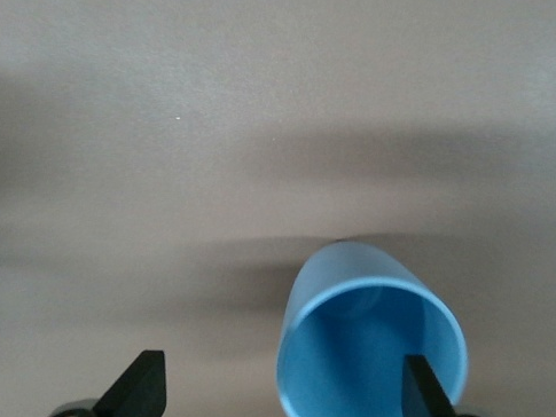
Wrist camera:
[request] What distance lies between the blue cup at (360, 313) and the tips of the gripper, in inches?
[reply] 4.9 inches
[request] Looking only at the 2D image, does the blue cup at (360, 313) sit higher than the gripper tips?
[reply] yes
